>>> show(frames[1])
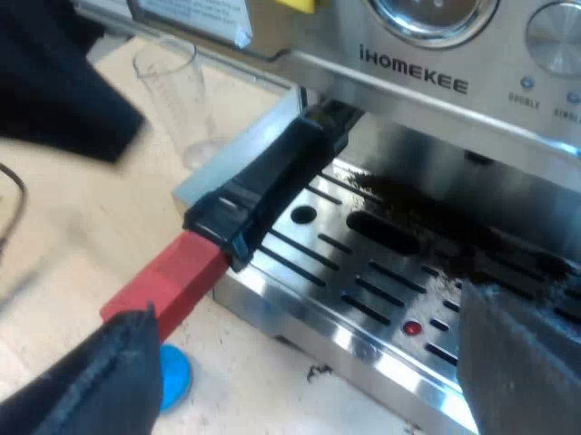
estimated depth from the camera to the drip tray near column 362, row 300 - 353 millimeters
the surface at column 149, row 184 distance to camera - 522 millimeters
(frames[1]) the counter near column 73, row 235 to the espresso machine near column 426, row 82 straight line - 392 millimeters
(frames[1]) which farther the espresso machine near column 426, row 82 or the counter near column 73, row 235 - The counter
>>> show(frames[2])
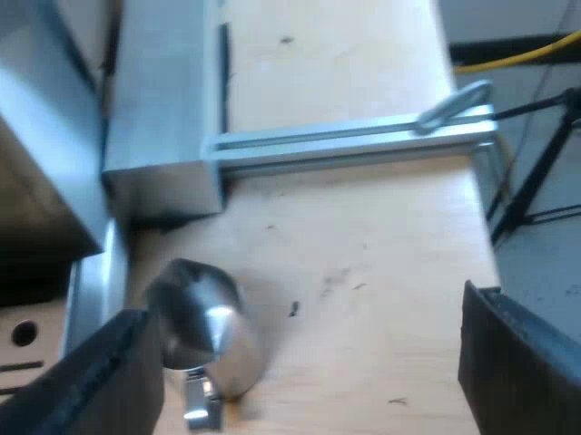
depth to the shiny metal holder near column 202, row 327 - 332 millimeters
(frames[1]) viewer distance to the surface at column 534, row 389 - 86 millimeters
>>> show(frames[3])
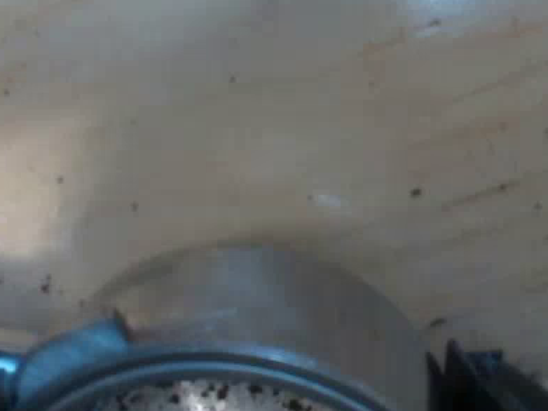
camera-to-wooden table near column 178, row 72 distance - 117 millimeters
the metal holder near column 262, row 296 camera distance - 102 millimeters
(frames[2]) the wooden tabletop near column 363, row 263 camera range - 460 millimeters
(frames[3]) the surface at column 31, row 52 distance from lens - 120 millimeters
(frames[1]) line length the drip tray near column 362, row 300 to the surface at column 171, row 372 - 140 millimeters
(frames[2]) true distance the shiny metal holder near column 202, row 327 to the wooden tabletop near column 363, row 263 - 172 millimeters
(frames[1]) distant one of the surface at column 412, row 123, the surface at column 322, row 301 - The surface at column 322, row 301
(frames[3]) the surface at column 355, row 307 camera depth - 110 millimeters
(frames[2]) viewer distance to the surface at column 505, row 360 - 93 millimeters
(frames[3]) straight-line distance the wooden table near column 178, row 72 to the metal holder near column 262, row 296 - 35 millimeters
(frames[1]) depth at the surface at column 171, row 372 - 380 millimeters
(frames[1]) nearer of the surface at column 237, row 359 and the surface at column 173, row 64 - The surface at column 237, row 359
